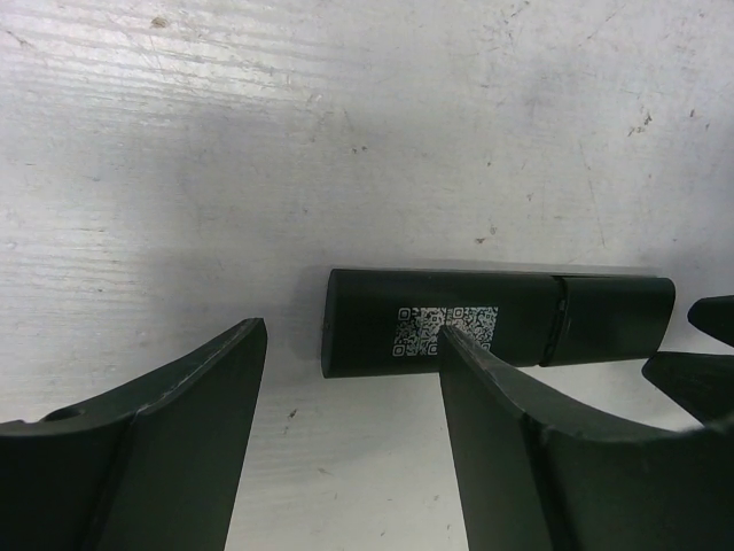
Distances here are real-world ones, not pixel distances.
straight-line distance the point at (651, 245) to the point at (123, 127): 213 mm
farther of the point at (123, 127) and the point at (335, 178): the point at (335, 178)
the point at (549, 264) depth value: 187 mm
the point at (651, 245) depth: 201 mm
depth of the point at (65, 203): 127 mm
